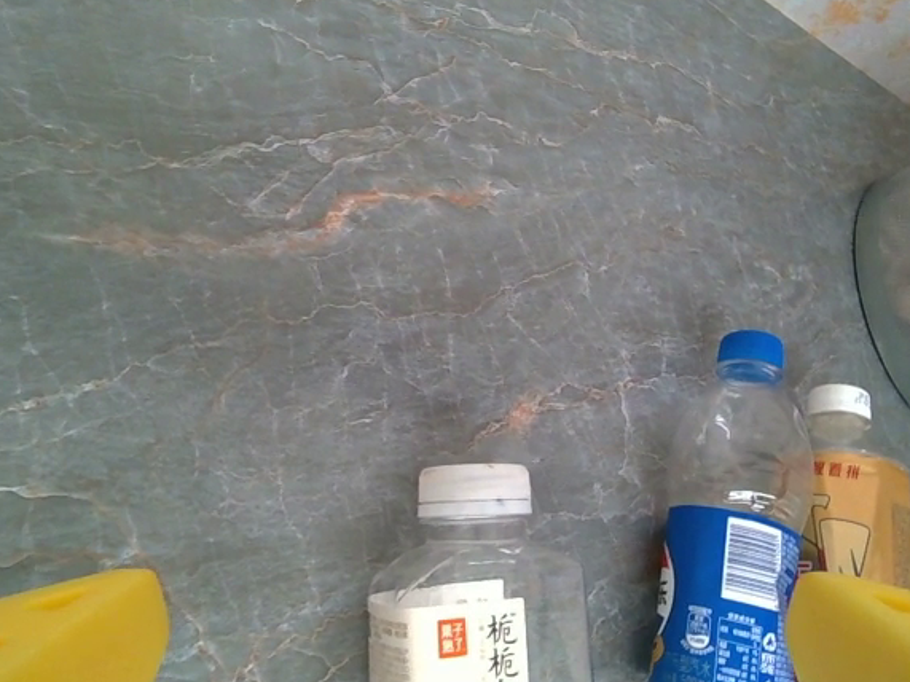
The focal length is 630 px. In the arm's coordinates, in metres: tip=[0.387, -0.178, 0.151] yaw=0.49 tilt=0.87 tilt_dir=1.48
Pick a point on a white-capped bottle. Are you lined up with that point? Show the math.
White-capped bottle: pixel (472, 623)
Spot straight below the gripper: (254, 562)
Offset right in the picture ≈ 0.054 m
Offset up in the picture ≈ -0.018 m
Picture right, in the arm's axes = (cos(yaw), sin(yaw)) = (cos(0.49), sin(0.49)) = (0.882, 0.471)
Picture up, in the arm's axes = (-sin(yaw), cos(yaw)) = (-0.471, 0.882)
Move = offset right × picture right + offset up × picture up = 0.054 × (0.882, 0.471) + (-0.018) × (-0.471, 0.882) = (0.056, 0.010) m
Goal = tip + move = (0.387, -0.178) + (0.056, 0.010) = (0.443, -0.168) m
Distance to move = √(0.056² + 0.010²) = 0.057 m
Lined up (within 0.02 m)? 0.057 ≥ 0.02, so no
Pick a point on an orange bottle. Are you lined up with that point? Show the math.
Orange bottle: pixel (861, 512)
Spot straight below the gripper: (254, 562)
Offset right in the picture ≈ 0.257 m
Offset up in the picture ≈ 0.015 m
Picture right, in the arm's axes = (cos(yaw), sin(yaw)) = (cos(0.49), sin(0.49)) = (0.882, 0.471)
Picture up, in the arm's axes = (-sin(yaw), cos(yaw)) = (-0.471, 0.882)
Move = offset right × picture right + offset up × picture up = 0.257 × (0.882, 0.471) + 0.015 × (-0.471, 0.882) = (0.220, 0.134) m
Goal = tip + move = (0.387, -0.178) + (0.220, 0.134) = (0.607, -0.044) m
Distance to move = √(0.220² + 0.134²) = 0.258 m
Lined up (within 0.02 m)? 0.258 ≥ 0.02, so no
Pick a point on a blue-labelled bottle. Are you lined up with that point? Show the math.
Blue-labelled bottle: pixel (727, 584)
Spot straight below the gripper: (254, 562)
Offset right in the picture ≈ 0.173 m
Offset up in the picture ≈ -0.013 m
Picture right, in the arm's axes = (cos(yaw), sin(yaw)) = (cos(0.49), sin(0.49)) = (0.882, 0.471)
Picture up, in the arm's axes = (-sin(yaw), cos(yaw)) = (-0.471, 0.882)
Move = offset right × picture right + offset up × picture up = 0.173 × (0.882, 0.471) + (-0.013) × (-0.471, 0.882) = (0.159, 0.070) m
Goal = tip + move = (0.387, -0.178) + (0.159, 0.070) = (0.546, -0.108) m
Distance to move = √(0.159² + 0.070²) = 0.174 m
Lined up (within 0.02 m)? 0.174 ≥ 0.02, so no
